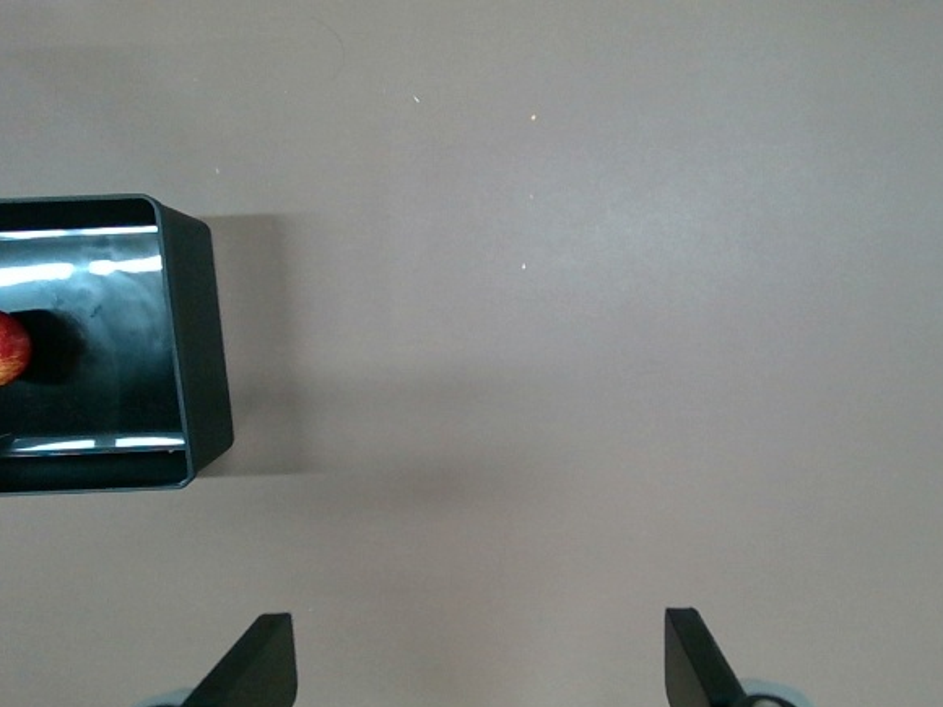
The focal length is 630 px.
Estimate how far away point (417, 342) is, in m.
0.60
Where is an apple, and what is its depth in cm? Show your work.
Position in the image: (15, 342)
Edge pixels: (15, 319), (15, 377)
Size in pixels = 377 - 319 = 58 px
Physical size: about 5.3 cm
Depth = focal length * physical size / size in pixels = 630 * 5.3 / 58 = 57.6 cm
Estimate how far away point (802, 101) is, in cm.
56.4
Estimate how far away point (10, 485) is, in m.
0.54
